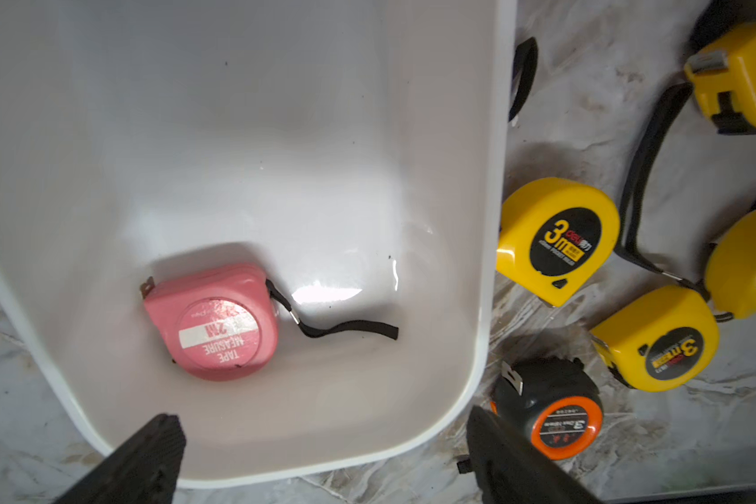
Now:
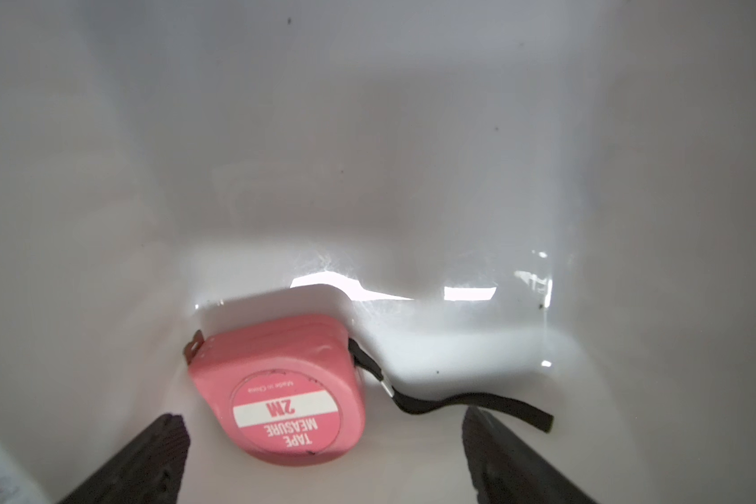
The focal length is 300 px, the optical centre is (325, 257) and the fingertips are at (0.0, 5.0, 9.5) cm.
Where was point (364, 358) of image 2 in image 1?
[278, 294]
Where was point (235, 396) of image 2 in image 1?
[180, 321]
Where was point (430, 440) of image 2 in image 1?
[325, 358]
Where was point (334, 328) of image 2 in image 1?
[255, 269]
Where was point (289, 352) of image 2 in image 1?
[221, 284]
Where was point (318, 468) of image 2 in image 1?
[244, 381]
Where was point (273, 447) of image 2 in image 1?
[210, 363]
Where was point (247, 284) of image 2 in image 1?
[189, 241]
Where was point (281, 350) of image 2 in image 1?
[216, 283]
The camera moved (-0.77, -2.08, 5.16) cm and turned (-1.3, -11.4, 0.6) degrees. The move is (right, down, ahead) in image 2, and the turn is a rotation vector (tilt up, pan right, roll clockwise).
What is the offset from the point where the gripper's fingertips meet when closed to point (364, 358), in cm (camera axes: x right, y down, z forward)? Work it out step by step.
In image 1: (278, 294)
Lens distortion: small
With the camera's turn undone = (278, 294) rotated by (1.3, 11.4, -0.6) degrees = (338, 287)
Parallax in y = 287 - 358 = -71 px
Pixels from centre = 287 - 257 = 30 px
Depth = (focal length * move down - pixels from centre * move ahead) / parallax = (300 * (-2.08) - 30 * 5.16) / (-71) = (-624 - 154.8) / (-71) = -778.8 / (-71) = 11.0 cm
Right of the camera ≈ 1.4 cm
Down from the camera ≈ 3.5 cm
Offset = (right, down, depth) - fingertips = (1.4, 3.5, 11.0) - (0.0, 5.0, 9.5) = (1.4, -1.5, 1.5) cm
Between the fingers? no
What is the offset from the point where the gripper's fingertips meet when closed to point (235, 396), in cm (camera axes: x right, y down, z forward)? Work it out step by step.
In image 1: (180, 321)
Lens distortion: small
With the camera's turn undone = (180, 321) rotated by (1.3, 11.4, -0.6) degrees = (249, 311)
Parallax in y = 311 - 396 = -85 px
Pixels from centre = 311 - 257 = 54 px
Depth = (focal length * move down - pixels from centre * move ahead) / parallax = (300 * (-2.08) - 54 * 5.16) / (-85) = (-624 - 278.64) / (-85) = -902.64 / (-85) = 10.6 cm
Right of the camera ≈ -3.2 cm
Down from the camera ≈ 4.6 cm
Offset = (right, down, depth) - fingertips = (-3.2, 4.6, 10.6) - (0.0, 5.0, 9.5) = (-3.2, -0.4, 1.1) cm
Between the fingers? maybe
